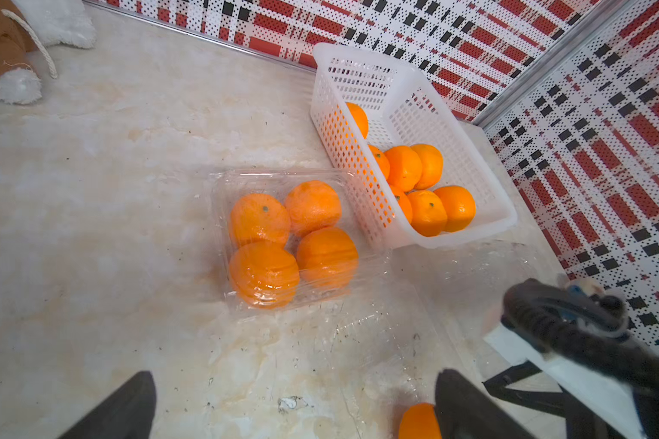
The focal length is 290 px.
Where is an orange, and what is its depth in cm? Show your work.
Location: (262, 270)
Edges: (230, 281), (298, 268)
Size in pixels = sqrt((298 - 230)^2 + (281 - 268)^2) = 69 px
Real size: about 6.8 cm
Depth = focal length * real size / size in pixels = 290 * 6.8 / 69 = 28.6 cm
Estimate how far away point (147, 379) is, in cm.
9.2
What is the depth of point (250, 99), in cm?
49.2
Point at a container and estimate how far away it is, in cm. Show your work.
Location: (234, 184)
Edges: (285, 171), (310, 303)
Size in pixels = sqrt((310 - 285)^2 + (303 - 171)^2) = 134 px
Real size: about 18.7 cm
Depth = focal length * real size / size in pixels = 290 * 18.7 / 134 = 40.5 cm
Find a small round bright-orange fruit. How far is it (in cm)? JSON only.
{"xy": [326, 253], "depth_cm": 33.6}
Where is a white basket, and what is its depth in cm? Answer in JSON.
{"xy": [365, 78], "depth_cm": 54.5}
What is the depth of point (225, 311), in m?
0.31
